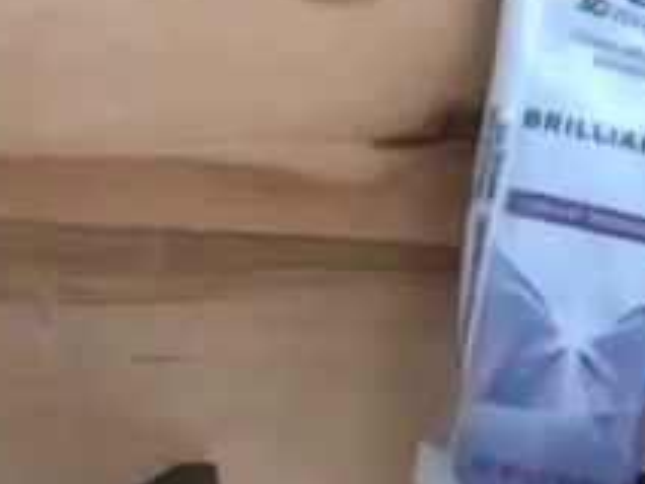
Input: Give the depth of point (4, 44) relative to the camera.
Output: 3.7 inches
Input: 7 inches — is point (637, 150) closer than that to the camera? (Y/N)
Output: Y
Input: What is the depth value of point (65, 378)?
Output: 4.0 inches
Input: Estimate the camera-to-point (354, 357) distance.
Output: 4.4 inches
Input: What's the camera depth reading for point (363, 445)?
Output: 4.5 inches
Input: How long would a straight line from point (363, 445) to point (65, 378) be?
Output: 1.4 inches
